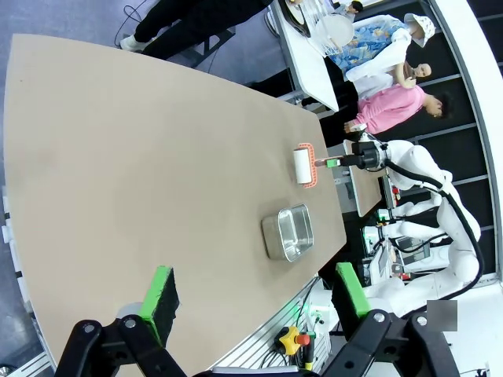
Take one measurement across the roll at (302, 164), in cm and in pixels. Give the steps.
Physical size ≈ 10.5 cm
Edge pixels: (300, 148), (305, 183)
Apparent size = √((305 − 300)² + (183 − 148)²) = 35 px
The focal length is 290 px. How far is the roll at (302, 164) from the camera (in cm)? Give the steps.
Depth = focal length × physical size ÷ apparent size = 290 × 10.5 ÷ 35 = 87.0 cm
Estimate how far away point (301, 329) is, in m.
1.032
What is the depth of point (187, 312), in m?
0.448
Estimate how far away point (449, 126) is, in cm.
345.9
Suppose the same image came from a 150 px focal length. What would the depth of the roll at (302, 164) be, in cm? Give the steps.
Depth = focal length × physical size ÷ apparent size = 150 × 10.5 ÷ 35 = 45.0 cm
